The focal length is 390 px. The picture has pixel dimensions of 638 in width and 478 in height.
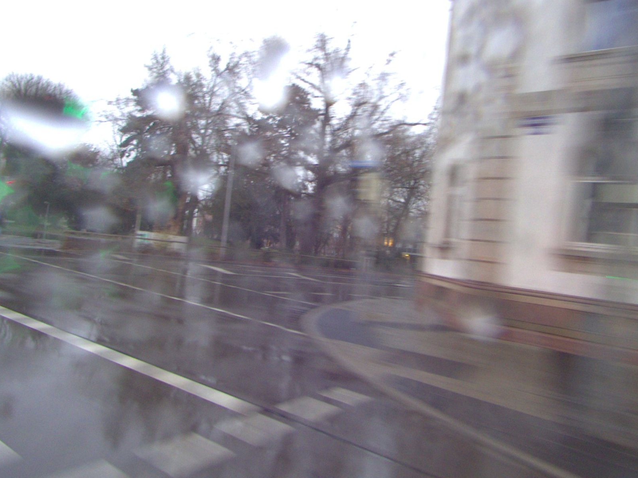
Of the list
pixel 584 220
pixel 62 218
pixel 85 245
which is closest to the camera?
pixel 584 220

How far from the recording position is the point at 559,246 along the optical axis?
7875 mm

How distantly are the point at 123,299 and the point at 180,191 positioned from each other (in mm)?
25792

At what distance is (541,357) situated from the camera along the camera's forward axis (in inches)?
283

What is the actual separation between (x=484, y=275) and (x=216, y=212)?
37.0 metres

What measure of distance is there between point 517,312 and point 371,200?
364cm

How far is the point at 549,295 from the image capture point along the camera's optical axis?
7.87 metres

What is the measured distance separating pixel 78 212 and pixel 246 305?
59.6m

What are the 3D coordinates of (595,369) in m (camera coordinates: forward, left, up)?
(7.19, -4.89, -2.23)

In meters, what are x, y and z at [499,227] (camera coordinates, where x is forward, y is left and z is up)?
(8.29, -3.70, 0.22)

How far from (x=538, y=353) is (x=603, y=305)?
1.44m

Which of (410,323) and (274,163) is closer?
(410,323)

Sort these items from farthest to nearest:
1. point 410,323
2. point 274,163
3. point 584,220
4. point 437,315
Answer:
point 274,163, point 437,315, point 410,323, point 584,220

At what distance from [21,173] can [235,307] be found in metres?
53.5

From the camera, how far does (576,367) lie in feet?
22.5

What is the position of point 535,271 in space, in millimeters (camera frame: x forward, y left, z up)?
(8026, -4278, -617)

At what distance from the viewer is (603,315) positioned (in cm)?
747

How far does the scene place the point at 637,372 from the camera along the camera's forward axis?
6815mm

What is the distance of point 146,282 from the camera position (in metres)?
10.8

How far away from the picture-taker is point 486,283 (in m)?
8.36

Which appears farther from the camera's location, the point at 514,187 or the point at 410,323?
the point at 410,323

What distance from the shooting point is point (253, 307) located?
919 centimetres
